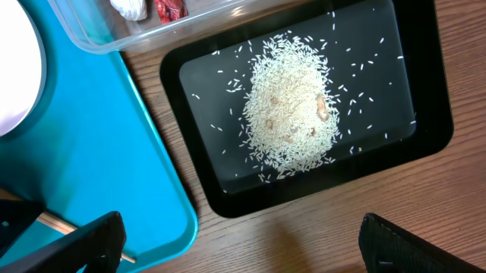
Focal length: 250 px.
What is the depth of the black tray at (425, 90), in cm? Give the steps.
True size ≈ 28.3 cm
Edges: (184, 139), (441, 54)
Size in pixels = √((441 - 184)² + (139 - 54)²) = 271 px
Depth = focal length × true size / size in pixels = 250 × 28.3 / 271 = 26.1 cm
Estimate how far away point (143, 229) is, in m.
0.31
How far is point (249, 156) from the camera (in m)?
0.29
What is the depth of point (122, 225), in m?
0.10
